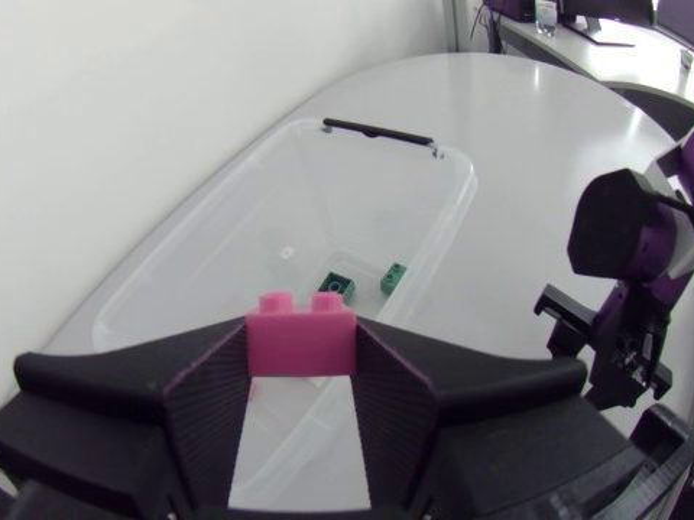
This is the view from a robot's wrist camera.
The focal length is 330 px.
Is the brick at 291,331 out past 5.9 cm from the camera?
Yes
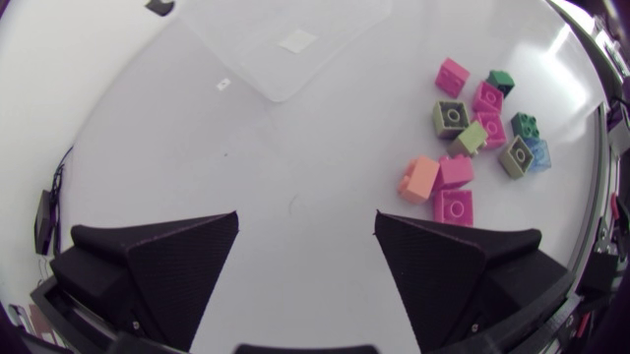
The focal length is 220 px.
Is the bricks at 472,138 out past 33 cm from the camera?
No
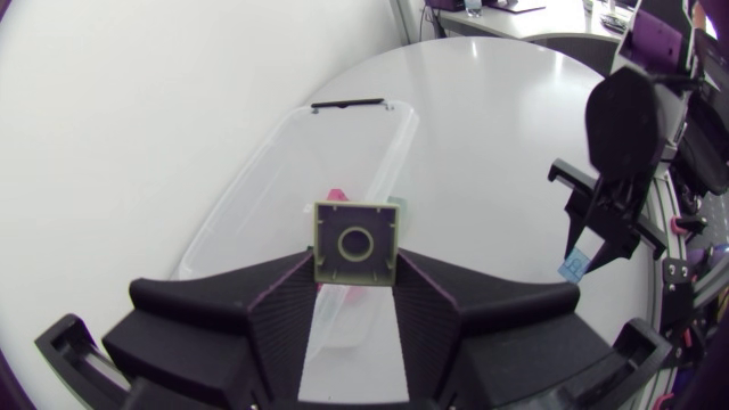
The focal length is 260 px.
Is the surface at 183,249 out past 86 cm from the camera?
No
